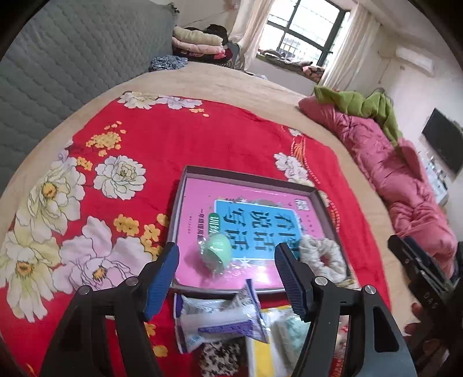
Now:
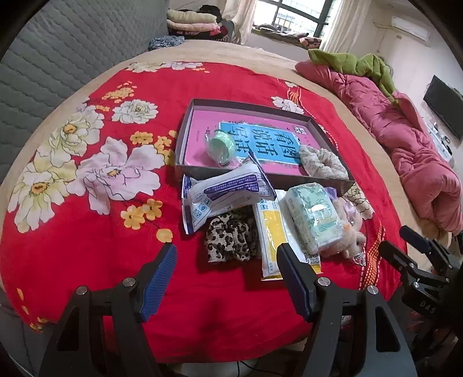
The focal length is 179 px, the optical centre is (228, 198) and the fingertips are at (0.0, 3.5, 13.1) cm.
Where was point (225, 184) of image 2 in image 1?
[220, 327]
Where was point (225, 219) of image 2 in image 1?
[218, 346]
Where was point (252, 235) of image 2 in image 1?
[241, 352]
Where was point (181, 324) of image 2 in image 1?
out of view
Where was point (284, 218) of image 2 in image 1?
[274, 342]
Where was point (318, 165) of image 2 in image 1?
[317, 266]
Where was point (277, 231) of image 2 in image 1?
[266, 367]
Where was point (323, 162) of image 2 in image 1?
[323, 258]
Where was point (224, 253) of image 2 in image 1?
[216, 373]
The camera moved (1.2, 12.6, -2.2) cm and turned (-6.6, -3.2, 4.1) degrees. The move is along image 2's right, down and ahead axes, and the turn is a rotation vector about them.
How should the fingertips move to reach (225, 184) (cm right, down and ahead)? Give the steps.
In image 1: (220, 327)
Lens distortion: too large to triangulate
Estimated depth ≈ 18.2 cm
Right of the camera = (x − centre x) × depth / focal length = (225 − 228) × 18.2 / 179 = -0.3 cm
Down from the camera = (y − centre y) × depth / focal length = (184 − 198) × 18.2 / 179 = -1.4 cm
From the fingertips = (right, down, depth) − fingertips = (-0.3, -1.4, 18.2) − (0.0, 3.5, 13.1) = (-0.3, -4.9, 5.1) cm
Would the fingertips close on that exact spot? no
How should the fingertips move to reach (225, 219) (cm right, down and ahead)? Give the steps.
In image 1: (218, 346)
Lens distortion: too large to triangulate
Estimated depth ≈ 19.2 cm
Right of the camera = (x − centre x) × depth / focal length = (225 − 228) × 19.2 / 179 = -0.3 cm
Down from the camera = (y − centre y) × depth / focal length = (219 − 198) × 19.2 / 179 = 2.3 cm
From the fingertips = (right, down, depth) − fingertips = (-0.3, 2.3, 19.2) − (0.0, 3.5, 13.1) = (-0.3, -1.2, 6.1) cm
Would the fingertips close on that exact spot? no
